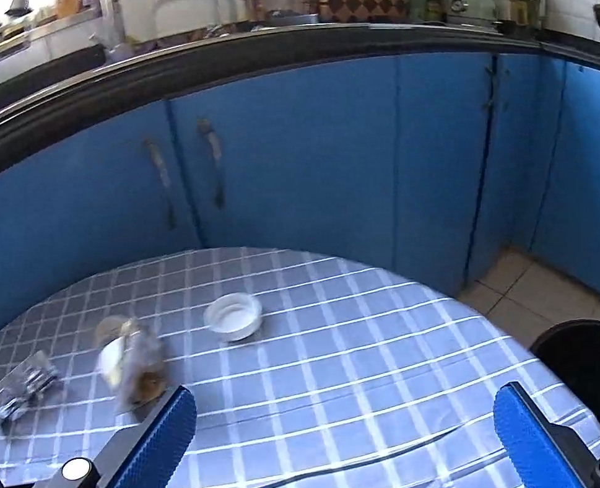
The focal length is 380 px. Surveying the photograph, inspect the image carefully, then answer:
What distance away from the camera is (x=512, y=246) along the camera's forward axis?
4.191ft

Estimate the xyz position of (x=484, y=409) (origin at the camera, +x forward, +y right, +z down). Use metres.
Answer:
(0.194, 0.110, 0.098)

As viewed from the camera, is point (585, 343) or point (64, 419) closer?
point (64, 419)

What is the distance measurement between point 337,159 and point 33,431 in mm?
503

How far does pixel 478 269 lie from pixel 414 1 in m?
0.981

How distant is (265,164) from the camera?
0.478 m

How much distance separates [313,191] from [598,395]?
481mm

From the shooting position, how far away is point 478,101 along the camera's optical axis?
0.749 m

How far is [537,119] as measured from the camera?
999 mm

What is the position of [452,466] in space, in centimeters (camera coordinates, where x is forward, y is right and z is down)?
(16.9, 8.1, 11.9)

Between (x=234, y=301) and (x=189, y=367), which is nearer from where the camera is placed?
(x=189, y=367)

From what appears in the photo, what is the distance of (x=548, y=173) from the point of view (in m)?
1.037

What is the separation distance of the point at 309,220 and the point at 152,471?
50.3 centimetres

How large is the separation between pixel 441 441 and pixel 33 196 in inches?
15.62

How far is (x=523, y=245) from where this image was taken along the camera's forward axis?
122.8cm

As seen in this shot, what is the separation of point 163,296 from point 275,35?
1.090 feet

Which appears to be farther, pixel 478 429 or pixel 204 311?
pixel 204 311

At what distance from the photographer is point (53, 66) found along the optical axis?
2.115ft

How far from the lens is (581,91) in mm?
833

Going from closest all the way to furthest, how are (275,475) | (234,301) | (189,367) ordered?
1. (275,475)
2. (189,367)
3. (234,301)

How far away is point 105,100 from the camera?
1.064 feet

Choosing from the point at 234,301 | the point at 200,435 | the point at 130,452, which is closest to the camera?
the point at 130,452

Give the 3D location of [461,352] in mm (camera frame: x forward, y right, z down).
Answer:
(233, 108, 72)
